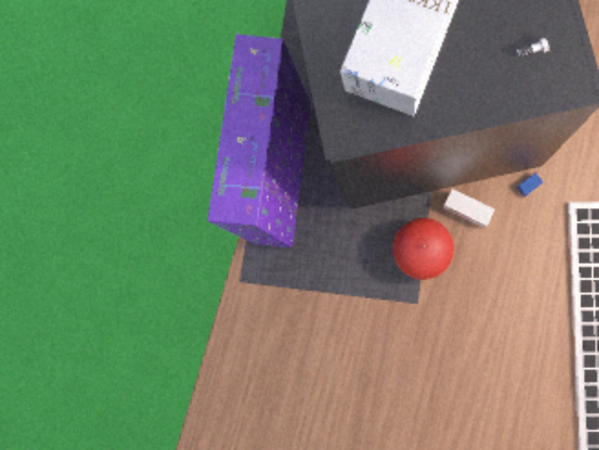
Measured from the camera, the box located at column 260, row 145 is 86 centimeters away.
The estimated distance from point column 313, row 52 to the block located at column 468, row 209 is 38 centimeters.
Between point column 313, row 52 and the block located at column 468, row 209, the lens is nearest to point column 313, row 52.
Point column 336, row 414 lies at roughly 110 centimeters from the camera.
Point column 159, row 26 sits 186 centimeters from the camera.
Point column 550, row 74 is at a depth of 76 centimeters.
